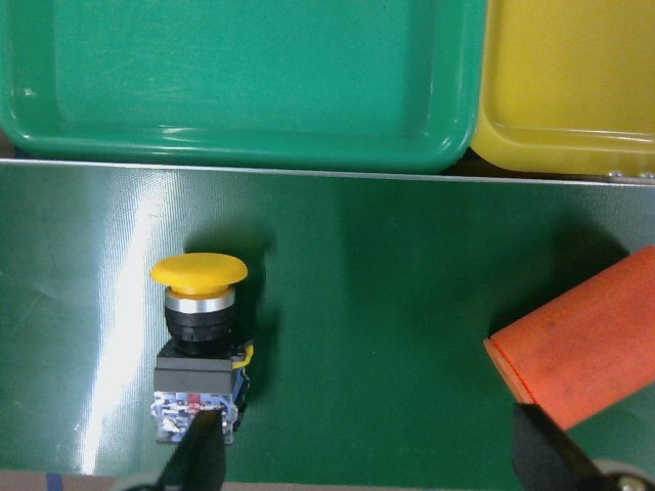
[request] Assuming grippers parked at each side edge of the image and the closer one picks things up, will the left gripper pick up the yellow-capped button at (197, 273)?
[reply] Yes
[request] Suppose I mirror this picture across its vertical axis. Would the yellow-capped button at (197, 273) then appear on the left or right?
[reply] Right
